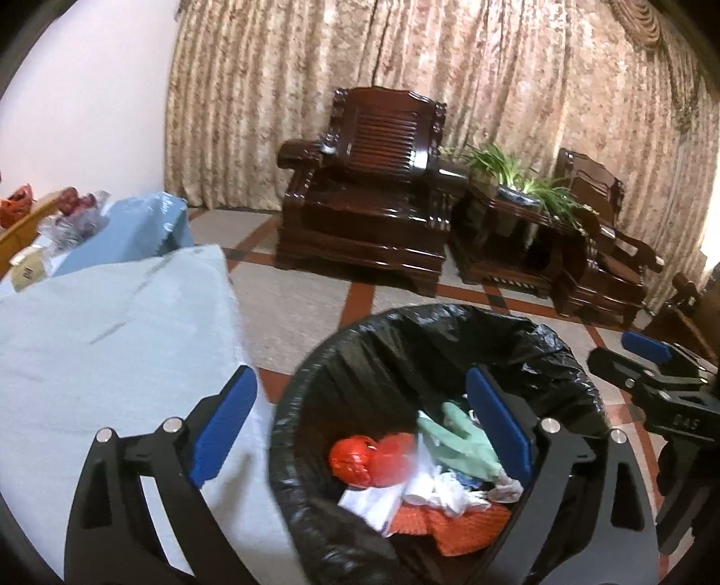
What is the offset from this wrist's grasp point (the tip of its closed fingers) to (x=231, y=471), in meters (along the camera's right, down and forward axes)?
(-0.094, 0.093, 0.023)

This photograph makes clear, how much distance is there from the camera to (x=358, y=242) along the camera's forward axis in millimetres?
1223

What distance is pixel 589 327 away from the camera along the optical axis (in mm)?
1283

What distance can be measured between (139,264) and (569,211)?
6.192 feet

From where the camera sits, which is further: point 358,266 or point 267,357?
point 358,266

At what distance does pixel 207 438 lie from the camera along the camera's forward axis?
0.220 ft

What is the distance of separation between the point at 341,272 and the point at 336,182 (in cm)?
61.5

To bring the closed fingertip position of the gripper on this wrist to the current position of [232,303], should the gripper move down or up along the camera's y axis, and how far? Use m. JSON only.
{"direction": "up", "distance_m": 0.025}

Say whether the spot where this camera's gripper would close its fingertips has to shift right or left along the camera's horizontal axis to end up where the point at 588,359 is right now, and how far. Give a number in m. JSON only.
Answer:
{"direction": "right", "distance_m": 0.146}

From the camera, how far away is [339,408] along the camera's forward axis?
10.31 inches

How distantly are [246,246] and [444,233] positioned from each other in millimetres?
1098

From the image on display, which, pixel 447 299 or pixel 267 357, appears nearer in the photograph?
pixel 267 357

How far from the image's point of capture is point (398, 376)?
319mm

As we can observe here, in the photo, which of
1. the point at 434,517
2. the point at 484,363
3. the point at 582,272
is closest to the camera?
the point at 434,517

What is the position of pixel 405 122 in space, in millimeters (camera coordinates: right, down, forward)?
(260, -1064, 1453)

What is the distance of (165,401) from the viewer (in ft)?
0.663

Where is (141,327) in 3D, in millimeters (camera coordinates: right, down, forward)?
(-279, 41, 266)

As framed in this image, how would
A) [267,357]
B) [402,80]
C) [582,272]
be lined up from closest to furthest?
[267,357] < [582,272] < [402,80]

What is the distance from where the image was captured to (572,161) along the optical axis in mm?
1381

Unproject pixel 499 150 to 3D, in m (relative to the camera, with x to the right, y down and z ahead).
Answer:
(0.816, -0.861, 1.345)

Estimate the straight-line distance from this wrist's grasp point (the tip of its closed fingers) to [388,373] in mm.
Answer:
188

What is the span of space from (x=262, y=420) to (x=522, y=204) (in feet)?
4.953

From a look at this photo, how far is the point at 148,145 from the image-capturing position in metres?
1.514

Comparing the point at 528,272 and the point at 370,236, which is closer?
the point at 370,236

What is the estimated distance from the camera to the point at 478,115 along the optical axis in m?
1.421

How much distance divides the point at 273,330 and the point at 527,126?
6.588 feet

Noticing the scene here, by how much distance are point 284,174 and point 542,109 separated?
1.984m
